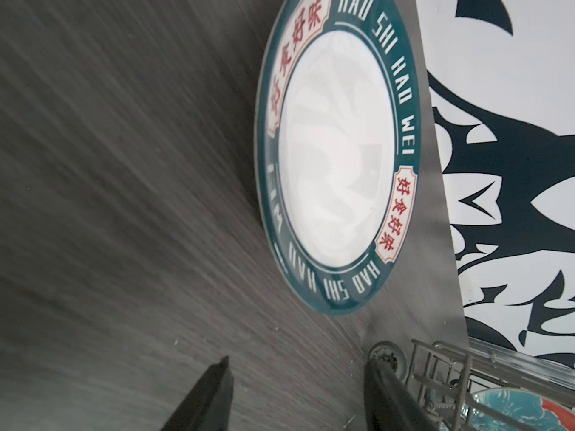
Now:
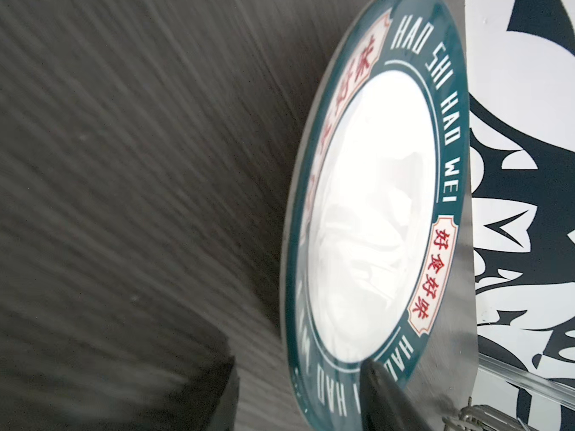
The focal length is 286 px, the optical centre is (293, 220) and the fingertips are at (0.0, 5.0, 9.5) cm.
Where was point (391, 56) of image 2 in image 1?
[340, 18]
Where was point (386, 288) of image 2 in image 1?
[355, 224]
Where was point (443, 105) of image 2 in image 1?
[394, 68]
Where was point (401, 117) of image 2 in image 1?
[358, 74]
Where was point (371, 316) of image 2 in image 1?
[342, 242]
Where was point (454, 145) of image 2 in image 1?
[408, 104]
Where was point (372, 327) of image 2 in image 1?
[340, 244]
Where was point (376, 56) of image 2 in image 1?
[326, 15]
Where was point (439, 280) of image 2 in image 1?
[402, 220]
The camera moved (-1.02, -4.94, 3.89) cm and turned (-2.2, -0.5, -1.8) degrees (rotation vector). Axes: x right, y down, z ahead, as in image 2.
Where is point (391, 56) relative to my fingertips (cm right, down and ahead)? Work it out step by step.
Same point in image 1: (340, 18)
Lens distortion: small, but non-square pixels can throw off triangulation
Depth ≈ 12.6 cm
Right of the camera ≈ 4.3 cm
Down from the camera ≈ -6.7 cm
From the fingertips = (right, down, depth) - fingertips = (4.3, -6.7, 12.6) - (0.0, 5.0, 9.5) = (4.3, -11.7, 3.1) cm
Between the fingers? no
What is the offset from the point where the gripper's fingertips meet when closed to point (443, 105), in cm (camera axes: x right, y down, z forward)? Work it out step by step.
Same point in image 1: (394, 68)
Lens distortion: small, but non-square pixels can throw off triangulation
Depth ≈ 17.9 cm
Right of the camera ≈ 9.4 cm
Down from the camera ≈ -6.7 cm
From the fingertips = (right, down, depth) - fingertips = (9.4, -6.7, 17.9) - (0.0, 5.0, 9.5) = (9.4, -11.7, 8.4) cm
Between the fingers? no
